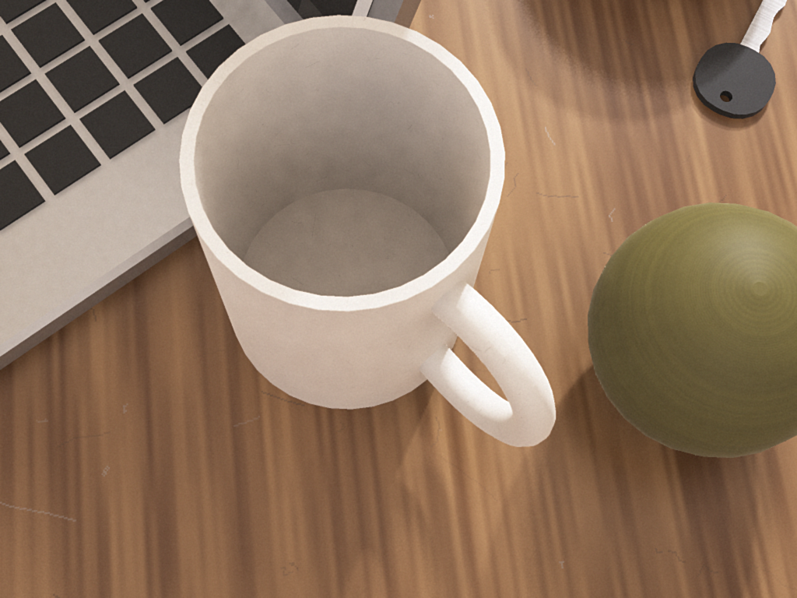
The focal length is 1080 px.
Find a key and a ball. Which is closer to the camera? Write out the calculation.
Key: at (739, 70), depth ≈ 34.6 cm
Ball: at (702, 329), depth ≈ 25.5 cm
Compare the depths: 25.5 < 34.6
Closer: ball
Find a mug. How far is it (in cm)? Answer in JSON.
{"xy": [358, 210], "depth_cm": 32.5}
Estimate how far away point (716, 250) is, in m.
0.260
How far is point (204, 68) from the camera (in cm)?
32.8
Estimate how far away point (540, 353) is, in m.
0.317
